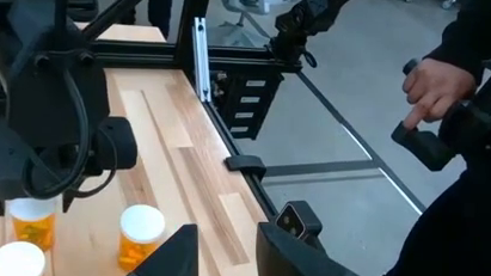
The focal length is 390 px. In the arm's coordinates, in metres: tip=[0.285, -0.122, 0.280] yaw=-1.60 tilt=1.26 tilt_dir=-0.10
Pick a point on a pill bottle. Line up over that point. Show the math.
Pill bottle: at (17, 259)
Going straight down, the gripper lands: below the image
Offset right in the image ≈ -0.120 m
Offset up in the image ≈ 0.139 m
Image right, in the arm's axes = (cos(yaw), sin(yaw)) = (cos(-1.60), sin(-1.60)) = (-0.029, -1.000)
Image up, in the arm's axes = (-sin(yaw), cos(yaw)) = (1.000, -0.029)
Move = offset right × image right + offset up × image up = -0.120 × (-0.029, -1.000) + 0.139 × (1.000, -0.029) = (0.142, 0.116) m
New position = tip + move = (0.285, -0.122) + (0.142, 0.116) = (0.427, -0.006) m
Distance to move = √(0.142² + 0.116²) = 0.183 m
Lined up to begin with (within 0.02 m)? 0.183 ≥ 0.02, so no
